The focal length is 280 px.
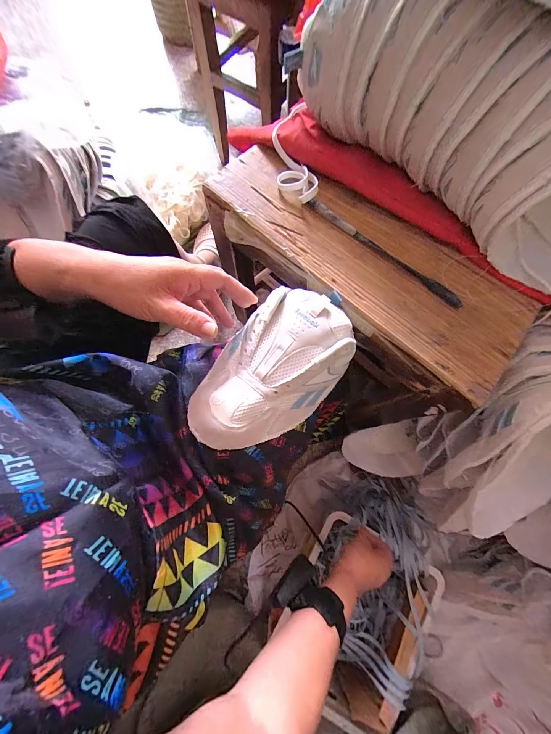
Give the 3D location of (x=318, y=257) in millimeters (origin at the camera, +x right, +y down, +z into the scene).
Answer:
(53, -134, 345)

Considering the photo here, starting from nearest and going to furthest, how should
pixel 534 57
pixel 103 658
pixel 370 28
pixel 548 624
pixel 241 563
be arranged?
pixel 103 658 < pixel 534 57 < pixel 370 28 < pixel 548 624 < pixel 241 563

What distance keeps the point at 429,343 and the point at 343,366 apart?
100 mm

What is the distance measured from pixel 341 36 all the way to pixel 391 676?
89.9 cm

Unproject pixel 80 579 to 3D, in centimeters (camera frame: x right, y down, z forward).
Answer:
(-10.7, 11.6, 15.4)

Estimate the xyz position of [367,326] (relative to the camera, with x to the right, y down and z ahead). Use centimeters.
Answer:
(11.1, -4.9, 34.0)

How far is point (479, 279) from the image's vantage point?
337 millimetres

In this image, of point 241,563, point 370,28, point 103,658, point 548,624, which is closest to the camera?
point 103,658

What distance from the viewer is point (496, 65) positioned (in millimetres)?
251

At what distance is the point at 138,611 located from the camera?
0.18 meters

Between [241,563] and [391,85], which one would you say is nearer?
[391,85]

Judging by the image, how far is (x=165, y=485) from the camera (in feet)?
0.97

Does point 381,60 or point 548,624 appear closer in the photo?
point 381,60

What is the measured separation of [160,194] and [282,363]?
74.7 centimetres

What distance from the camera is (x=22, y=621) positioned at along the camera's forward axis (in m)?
0.13

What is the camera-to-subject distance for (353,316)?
34.0 cm

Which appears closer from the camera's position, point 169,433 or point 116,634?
point 116,634

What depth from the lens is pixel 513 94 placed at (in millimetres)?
252

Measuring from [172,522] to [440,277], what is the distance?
407 mm

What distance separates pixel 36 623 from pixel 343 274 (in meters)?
0.37

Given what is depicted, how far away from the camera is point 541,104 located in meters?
0.24

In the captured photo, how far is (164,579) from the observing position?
0.23 meters

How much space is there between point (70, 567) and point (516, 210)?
0.45m
